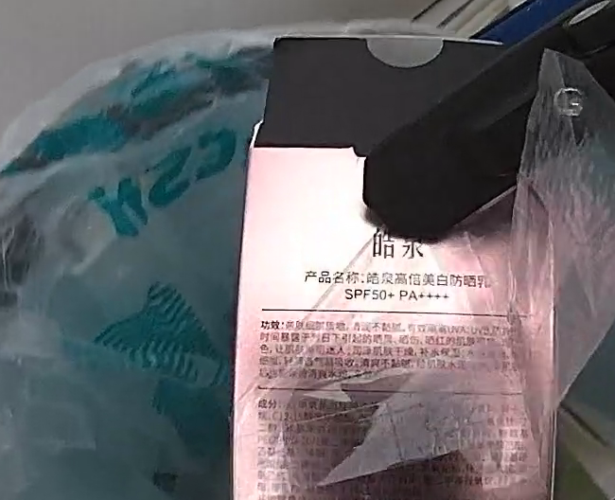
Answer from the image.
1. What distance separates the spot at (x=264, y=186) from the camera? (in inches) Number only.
4
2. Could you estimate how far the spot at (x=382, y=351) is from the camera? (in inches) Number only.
4
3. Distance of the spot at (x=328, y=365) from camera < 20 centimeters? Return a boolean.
True
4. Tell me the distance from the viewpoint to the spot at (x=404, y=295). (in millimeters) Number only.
102
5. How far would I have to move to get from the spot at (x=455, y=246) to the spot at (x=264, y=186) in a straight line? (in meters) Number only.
0.04
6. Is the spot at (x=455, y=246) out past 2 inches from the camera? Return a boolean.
True
